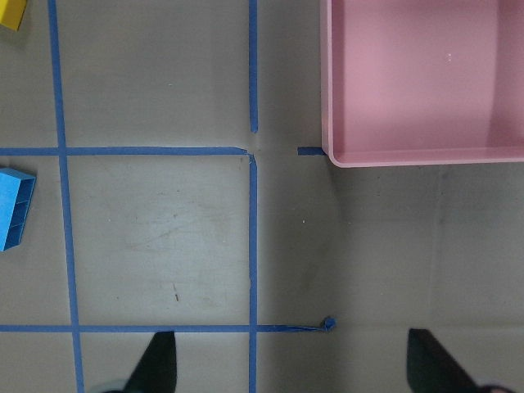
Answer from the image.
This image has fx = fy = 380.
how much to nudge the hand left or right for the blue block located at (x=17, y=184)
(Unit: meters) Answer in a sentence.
I need to move sideways to line up with the blue block located at (x=17, y=184), and the move is 0.310 m left.
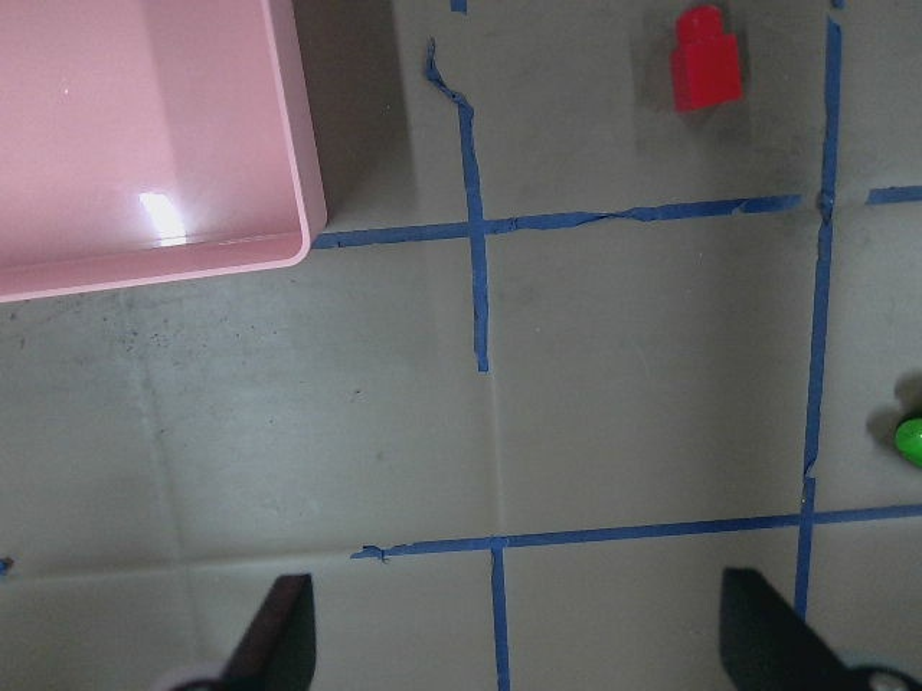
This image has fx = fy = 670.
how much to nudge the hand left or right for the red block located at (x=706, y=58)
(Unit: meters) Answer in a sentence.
I need to move sideways to line up with the red block located at (x=706, y=58), and the move is 0.133 m right.
